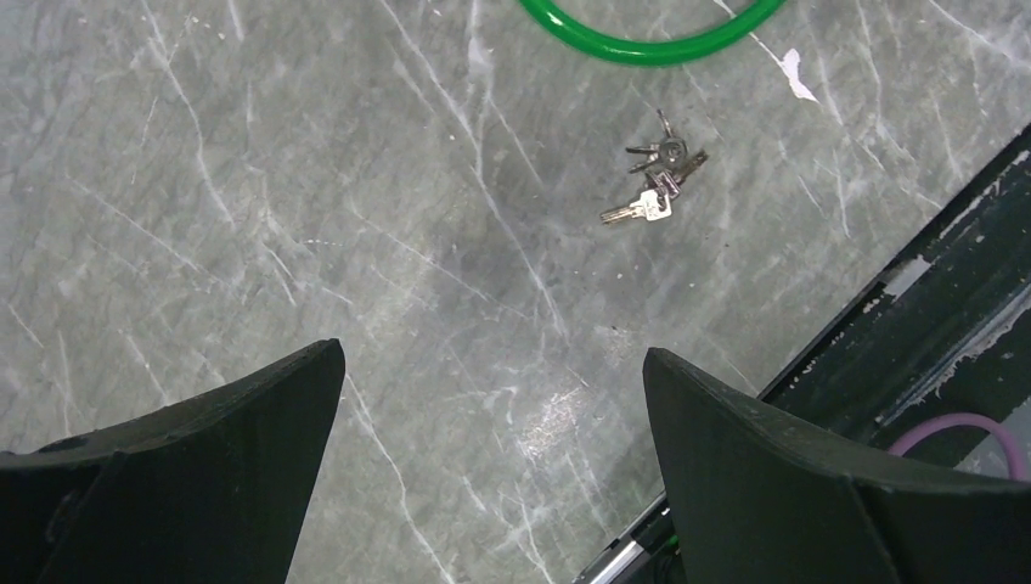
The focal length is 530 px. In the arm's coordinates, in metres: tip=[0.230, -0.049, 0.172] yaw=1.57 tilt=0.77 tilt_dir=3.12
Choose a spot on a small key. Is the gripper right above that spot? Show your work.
Small key: pixel (646, 207)
Where the gripper would land: (501, 291)
Offset right in the picture ~ 0.084 m
Offset up in the picture ~ 0.050 m
Picture right, in the arm's axes = (cos(yaw), sin(yaw)) = (cos(1.57), sin(1.57)) = (0.001, 1.000)
Picture up, in the arm's axes = (-sin(yaw), cos(yaw)) = (-1.000, 0.001)
Move = offset right * picture right + offset up * picture up = 0.084 * (0.001, 1.000) + 0.050 * (-1.000, 0.001) = (-0.050, 0.084) m
Target = tip + move = (0.230, -0.049) + (-0.050, 0.084) = (0.180, 0.035) m
Distance to move = sqrt((-0.050)**2 + 0.084**2) = 0.098 m
Lined up (within 0.02 m)? 0.098 >= 0.02, so no
